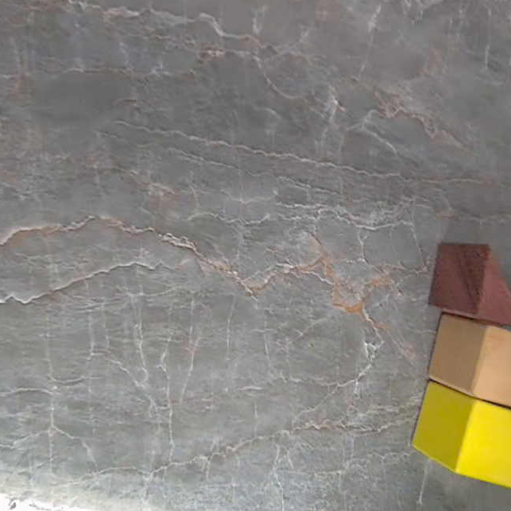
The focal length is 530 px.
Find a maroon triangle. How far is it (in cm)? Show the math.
Position in the image: (470, 290)
Opposite edges: (476, 319), (488, 247)
Apparent size = sqrt((488 - 476)^2 + (319 - 247)^2) = 73 px
Real size: about 2.8 cm
Distance = focal length * real size / apparent size = 530 * 2.8 / 73 = 20.3 cm
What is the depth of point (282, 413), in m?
0.23
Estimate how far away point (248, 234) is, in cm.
22.0
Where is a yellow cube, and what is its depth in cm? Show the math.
Position in the image: (481, 439)
Opposite edges: (480, 479), (505, 408)
Apparent size = sqrt((505 - 480)^2 + (479 - 408)^2) = 75 px
Real size: about 3.0 cm
Distance = focal length * real size / apparent size = 530 * 3.0 / 75 = 21.2 cm
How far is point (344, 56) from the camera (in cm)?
23.0
